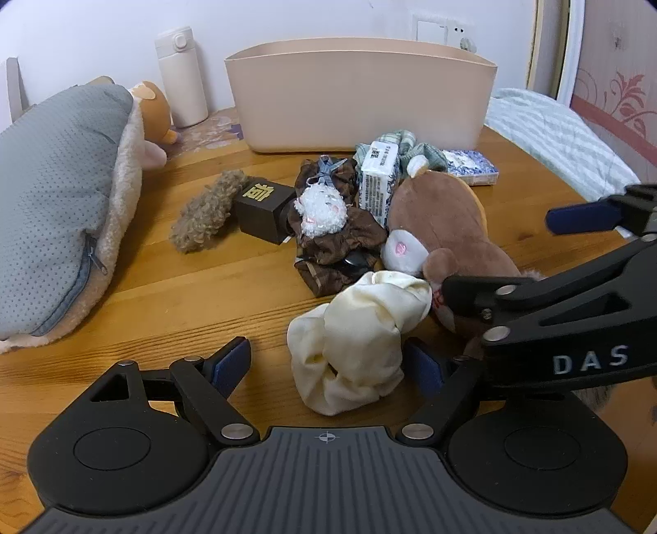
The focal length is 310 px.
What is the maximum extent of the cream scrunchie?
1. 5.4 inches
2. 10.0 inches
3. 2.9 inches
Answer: 3.
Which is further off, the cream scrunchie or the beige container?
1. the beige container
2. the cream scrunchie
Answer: 1.
